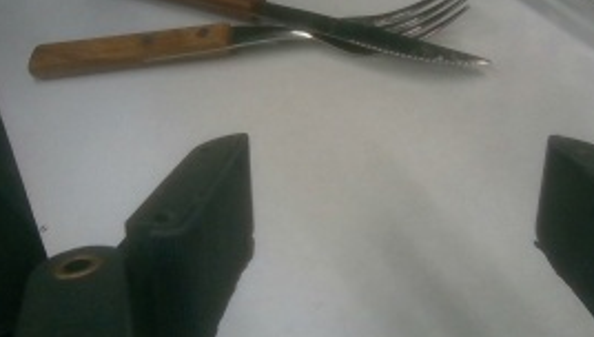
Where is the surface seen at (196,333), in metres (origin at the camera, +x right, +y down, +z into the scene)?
(-0.014, 0.024, 0.074)

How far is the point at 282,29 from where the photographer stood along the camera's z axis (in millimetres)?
213

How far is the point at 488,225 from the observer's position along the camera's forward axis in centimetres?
15.9

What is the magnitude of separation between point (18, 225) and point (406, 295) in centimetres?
18.7

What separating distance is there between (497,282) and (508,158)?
4.6 cm

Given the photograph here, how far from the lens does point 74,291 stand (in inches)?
2.57

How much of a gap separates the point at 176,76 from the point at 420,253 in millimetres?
135

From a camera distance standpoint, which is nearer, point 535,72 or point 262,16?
point 535,72

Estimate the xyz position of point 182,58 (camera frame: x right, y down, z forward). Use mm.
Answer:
(-52, -51, 227)

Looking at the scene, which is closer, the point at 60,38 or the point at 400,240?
the point at 400,240

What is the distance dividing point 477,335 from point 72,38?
231 millimetres

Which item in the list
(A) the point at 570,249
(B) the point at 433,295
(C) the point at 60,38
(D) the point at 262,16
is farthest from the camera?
(C) the point at 60,38

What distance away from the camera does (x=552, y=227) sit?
8.9cm

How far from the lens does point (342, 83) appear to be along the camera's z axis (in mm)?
201

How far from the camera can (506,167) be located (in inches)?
6.58

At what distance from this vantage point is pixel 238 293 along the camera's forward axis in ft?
0.554

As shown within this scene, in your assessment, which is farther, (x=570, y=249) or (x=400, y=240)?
(x=400, y=240)

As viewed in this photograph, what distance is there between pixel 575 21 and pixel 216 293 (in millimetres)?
189

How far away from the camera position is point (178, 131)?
208mm

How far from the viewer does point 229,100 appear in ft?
0.688

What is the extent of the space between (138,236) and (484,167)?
134mm

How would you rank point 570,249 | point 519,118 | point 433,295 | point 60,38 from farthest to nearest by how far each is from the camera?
1. point 60,38
2. point 519,118
3. point 433,295
4. point 570,249

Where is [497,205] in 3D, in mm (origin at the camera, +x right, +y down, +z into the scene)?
(70, 13, 162)
